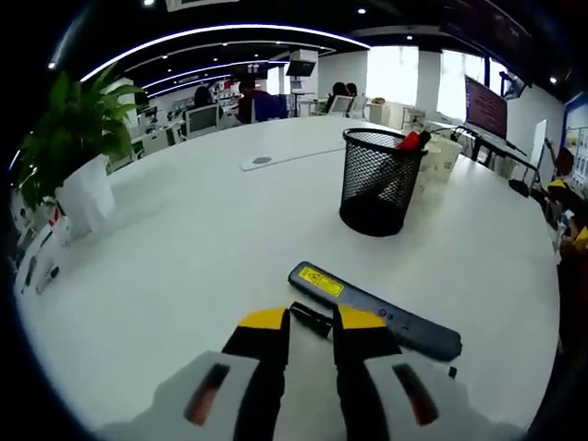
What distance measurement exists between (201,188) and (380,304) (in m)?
0.318

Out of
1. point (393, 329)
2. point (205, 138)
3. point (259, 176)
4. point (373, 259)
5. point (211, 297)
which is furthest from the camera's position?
point (205, 138)

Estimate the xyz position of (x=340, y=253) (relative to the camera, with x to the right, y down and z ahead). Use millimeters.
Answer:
(44, 32, 180)

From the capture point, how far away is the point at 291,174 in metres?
0.327

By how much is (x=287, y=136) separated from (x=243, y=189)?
1.145ft

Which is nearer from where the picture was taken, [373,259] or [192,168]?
[373,259]

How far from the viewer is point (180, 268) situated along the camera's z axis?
0.563 ft

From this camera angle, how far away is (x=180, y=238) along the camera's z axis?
0.687 feet

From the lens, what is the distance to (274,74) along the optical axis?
453.7 cm

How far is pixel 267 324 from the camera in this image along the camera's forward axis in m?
0.092

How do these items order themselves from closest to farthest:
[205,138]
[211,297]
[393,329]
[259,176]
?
1. [393,329]
2. [211,297]
3. [259,176]
4. [205,138]

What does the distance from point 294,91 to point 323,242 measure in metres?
3.731

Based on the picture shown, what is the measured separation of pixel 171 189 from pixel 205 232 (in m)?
0.184

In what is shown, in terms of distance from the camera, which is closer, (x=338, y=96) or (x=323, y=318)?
(x=323, y=318)

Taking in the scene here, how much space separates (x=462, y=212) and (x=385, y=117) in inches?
180.92

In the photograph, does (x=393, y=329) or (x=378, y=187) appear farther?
(x=378, y=187)

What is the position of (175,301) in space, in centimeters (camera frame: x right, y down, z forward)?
(-10.8, 7.2, 14.0)

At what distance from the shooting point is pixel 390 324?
10.7 centimetres

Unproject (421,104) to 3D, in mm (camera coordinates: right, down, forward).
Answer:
(2828, -2669, 3140)

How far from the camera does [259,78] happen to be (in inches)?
100.29

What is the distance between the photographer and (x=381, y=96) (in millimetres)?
3778

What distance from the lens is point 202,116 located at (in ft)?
6.399

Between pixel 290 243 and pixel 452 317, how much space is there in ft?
0.564
